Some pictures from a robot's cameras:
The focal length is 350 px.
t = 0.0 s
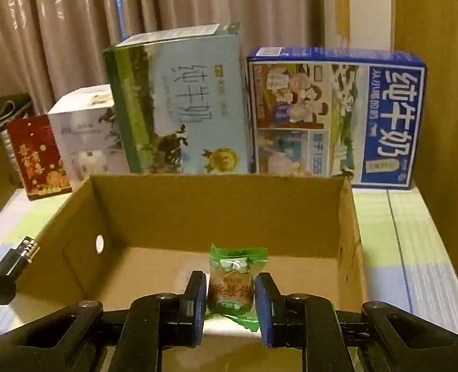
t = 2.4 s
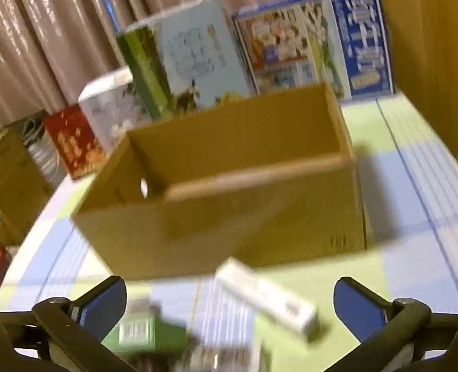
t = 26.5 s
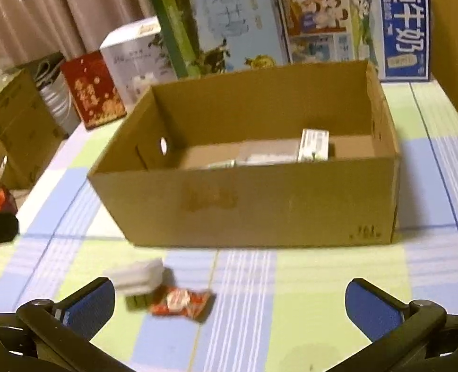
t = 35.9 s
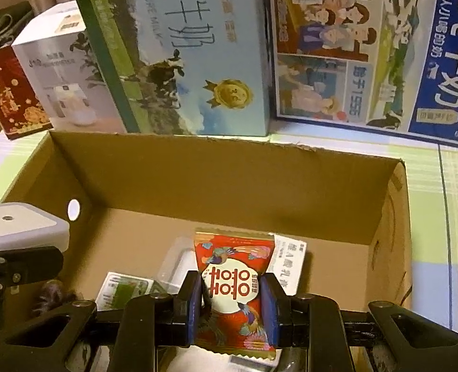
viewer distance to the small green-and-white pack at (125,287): 12.1 inches
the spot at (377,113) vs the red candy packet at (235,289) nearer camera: the red candy packet at (235,289)
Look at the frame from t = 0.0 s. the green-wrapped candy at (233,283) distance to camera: 5.2 inches
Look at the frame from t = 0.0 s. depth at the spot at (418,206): 20.5 inches
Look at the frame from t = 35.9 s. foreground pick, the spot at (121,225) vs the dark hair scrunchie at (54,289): the dark hair scrunchie at (54,289)
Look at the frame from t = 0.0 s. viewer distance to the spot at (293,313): 3.8 inches
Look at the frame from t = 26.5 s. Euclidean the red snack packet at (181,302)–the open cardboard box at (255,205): 5.1 inches
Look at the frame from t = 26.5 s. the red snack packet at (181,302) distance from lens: 14.2 inches
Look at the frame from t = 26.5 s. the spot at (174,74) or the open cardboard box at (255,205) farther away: the spot at (174,74)
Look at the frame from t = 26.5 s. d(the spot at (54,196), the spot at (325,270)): 19.3 inches
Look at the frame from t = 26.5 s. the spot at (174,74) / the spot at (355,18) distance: 13.7 inches
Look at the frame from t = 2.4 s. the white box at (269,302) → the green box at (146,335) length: 4.8 inches
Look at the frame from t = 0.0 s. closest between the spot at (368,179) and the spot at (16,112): the spot at (368,179)
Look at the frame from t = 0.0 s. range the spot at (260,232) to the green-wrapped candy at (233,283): 12.4 inches
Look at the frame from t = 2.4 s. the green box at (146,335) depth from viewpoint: 11.7 inches
